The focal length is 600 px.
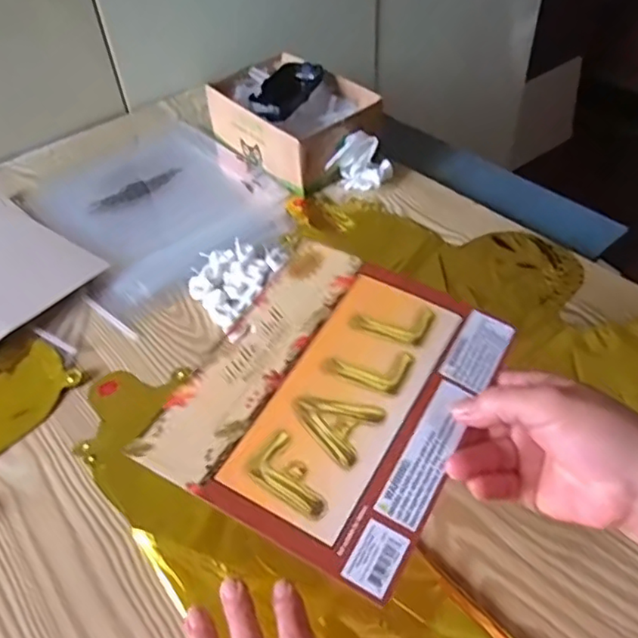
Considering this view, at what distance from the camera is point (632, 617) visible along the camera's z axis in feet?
1.163

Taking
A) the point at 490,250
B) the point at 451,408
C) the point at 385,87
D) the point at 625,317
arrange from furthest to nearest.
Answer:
1. the point at 385,87
2. the point at 490,250
3. the point at 625,317
4. the point at 451,408

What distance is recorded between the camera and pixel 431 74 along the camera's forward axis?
1593 mm

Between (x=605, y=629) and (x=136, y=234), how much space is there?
52.8 cm

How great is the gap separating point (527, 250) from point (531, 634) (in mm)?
352

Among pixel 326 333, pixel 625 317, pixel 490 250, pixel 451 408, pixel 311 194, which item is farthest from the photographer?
pixel 311 194

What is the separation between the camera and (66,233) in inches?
24.86

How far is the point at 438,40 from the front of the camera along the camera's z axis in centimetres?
157.3

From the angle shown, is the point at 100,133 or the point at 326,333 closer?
the point at 326,333

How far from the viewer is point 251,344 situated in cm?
38.2

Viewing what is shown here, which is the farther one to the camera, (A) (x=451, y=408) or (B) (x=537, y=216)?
(B) (x=537, y=216)

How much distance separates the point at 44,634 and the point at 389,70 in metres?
1.525

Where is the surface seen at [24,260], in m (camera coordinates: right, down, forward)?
(-0.292, -0.058, 0.600)

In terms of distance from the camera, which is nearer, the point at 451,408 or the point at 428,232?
the point at 451,408

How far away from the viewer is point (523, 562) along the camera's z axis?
38.2 centimetres

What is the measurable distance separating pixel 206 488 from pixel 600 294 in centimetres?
39.1

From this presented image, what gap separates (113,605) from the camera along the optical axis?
378mm

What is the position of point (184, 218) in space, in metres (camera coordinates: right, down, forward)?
(-0.147, -0.110, 0.656)

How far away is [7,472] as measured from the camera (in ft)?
1.472

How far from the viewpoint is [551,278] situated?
1.834ft

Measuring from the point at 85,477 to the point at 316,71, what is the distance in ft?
1.701

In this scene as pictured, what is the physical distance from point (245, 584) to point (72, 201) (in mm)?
488

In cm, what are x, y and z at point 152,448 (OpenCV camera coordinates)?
(-9.3, 7.2, 33.8)
